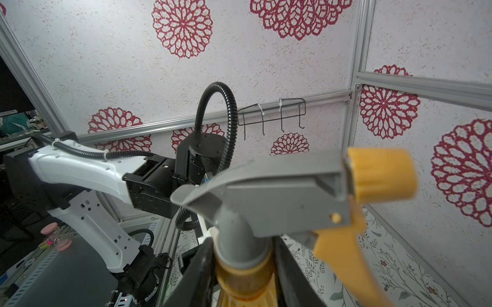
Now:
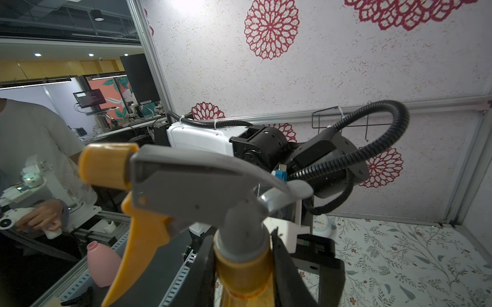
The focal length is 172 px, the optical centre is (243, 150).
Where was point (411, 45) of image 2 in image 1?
[302, 52]
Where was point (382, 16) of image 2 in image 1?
[280, 26]
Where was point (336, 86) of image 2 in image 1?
[253, 85]
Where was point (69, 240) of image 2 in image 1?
out of view
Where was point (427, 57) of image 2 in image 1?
[313, 62]
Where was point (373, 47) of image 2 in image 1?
[277, 52]
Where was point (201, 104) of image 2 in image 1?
[106, 111]
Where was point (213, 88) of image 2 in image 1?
[120, 90]
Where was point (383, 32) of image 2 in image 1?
[282, 40]
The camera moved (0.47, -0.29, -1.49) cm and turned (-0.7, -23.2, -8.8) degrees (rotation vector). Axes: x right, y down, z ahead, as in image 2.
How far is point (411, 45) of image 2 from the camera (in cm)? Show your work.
In image 1: (302, 52)
Lens distortion: small, but non-square pixels can throw off triangulation
Estimated depth: about 45.3 cm
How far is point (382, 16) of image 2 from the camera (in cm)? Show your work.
In image 1: (280, 26)
Lens distortion: small, but non-square pixels can throw off triangulation
Estimated depth: about 44.8 cm
